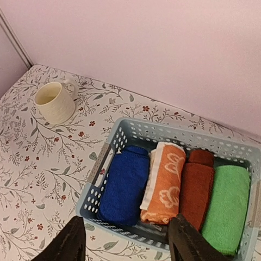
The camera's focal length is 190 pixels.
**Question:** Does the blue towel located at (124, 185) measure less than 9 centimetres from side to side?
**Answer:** Yes.

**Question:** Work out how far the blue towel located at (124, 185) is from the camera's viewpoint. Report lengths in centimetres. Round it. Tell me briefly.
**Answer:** From the viewpoint of this photo, the blue towel located at (124, 185) is 31 centimetres away.

